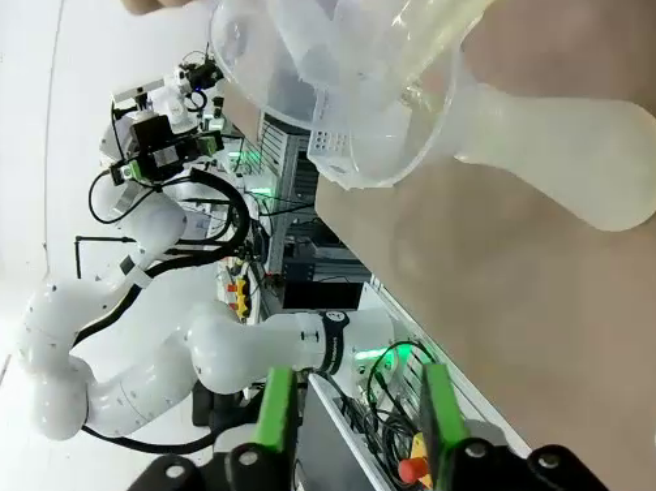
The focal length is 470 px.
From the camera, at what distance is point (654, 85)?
29.3cm

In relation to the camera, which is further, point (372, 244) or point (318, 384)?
point (318, 384)

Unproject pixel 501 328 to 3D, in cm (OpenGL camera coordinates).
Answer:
(17.6, -8.4, -45.3)

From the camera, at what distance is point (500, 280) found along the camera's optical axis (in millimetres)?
463

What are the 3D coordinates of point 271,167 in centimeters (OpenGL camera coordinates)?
(-23.8, 33.2, -197.9)

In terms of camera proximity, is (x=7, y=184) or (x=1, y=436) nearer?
(x=1, y=436)

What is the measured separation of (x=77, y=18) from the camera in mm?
3730

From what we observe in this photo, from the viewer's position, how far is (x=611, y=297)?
332 mm

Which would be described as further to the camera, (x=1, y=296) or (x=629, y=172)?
(x=1, y=296)

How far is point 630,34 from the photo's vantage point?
31.0 centimetres

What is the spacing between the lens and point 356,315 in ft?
3.013

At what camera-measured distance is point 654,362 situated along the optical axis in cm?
28.5

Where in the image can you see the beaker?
[352,39]

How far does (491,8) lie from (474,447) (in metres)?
0.524

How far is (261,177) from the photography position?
2062mm

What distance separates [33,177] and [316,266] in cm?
350.5

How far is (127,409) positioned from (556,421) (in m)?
0.692

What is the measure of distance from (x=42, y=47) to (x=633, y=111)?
4863 mm
